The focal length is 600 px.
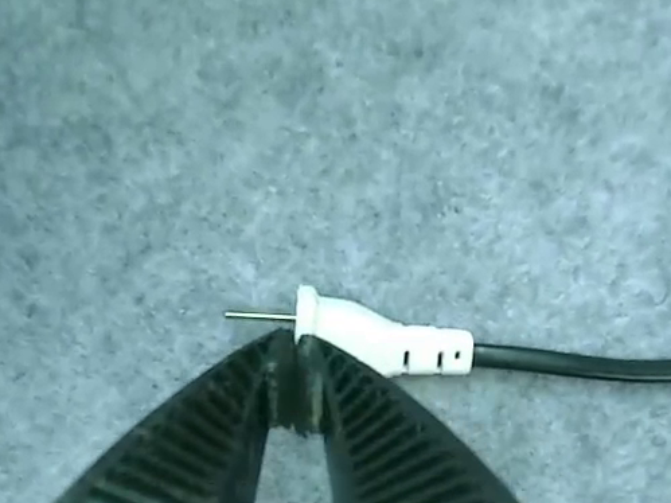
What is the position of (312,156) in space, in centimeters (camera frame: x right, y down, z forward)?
(-0.5, -2.1, 13.5)

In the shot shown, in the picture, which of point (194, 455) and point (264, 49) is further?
point (264, 49)

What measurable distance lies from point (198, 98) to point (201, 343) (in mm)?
56

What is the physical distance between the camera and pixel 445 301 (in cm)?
13.7

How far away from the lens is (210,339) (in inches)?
5.60

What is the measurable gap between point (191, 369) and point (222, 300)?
0.72 inches

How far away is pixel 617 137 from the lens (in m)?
0.13

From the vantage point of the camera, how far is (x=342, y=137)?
0.13m

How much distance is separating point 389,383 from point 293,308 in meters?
0.04

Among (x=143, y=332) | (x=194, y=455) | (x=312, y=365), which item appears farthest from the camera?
(x=143, y=332)

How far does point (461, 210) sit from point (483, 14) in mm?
42

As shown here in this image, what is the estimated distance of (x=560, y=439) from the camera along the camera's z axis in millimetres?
140

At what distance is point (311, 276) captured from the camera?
13.9cm

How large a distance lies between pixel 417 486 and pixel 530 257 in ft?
0.21

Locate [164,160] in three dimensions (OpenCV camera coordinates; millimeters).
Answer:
(-39, -21, 137)

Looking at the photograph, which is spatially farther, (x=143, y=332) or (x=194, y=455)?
(x=143, y=332)

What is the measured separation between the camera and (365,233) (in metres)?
0.14

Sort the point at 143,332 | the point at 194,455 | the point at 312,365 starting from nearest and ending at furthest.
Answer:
the point at 194,455, the point at 312,365, the point at 143,332

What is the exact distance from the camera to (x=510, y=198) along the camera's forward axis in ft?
0.44

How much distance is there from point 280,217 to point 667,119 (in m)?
0.09

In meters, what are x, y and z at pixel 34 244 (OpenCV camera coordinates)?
(-0.070, -0.002, 0.142)

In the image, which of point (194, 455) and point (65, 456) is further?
point (65, 456)

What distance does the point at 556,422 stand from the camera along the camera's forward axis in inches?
5.51
